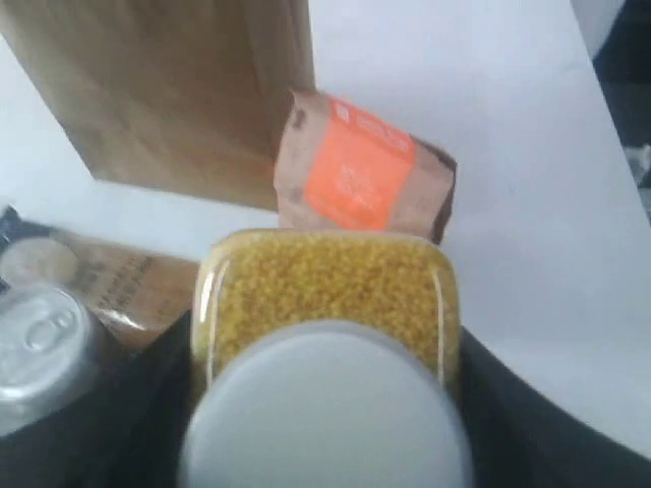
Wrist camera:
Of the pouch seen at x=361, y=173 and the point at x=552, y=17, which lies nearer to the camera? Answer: pouch seen at x=361, y=173
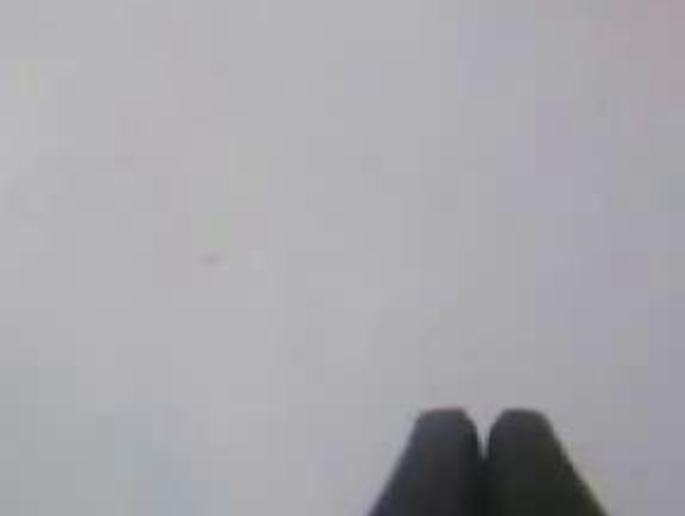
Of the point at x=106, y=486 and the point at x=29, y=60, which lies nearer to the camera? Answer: point at x=106, y=486
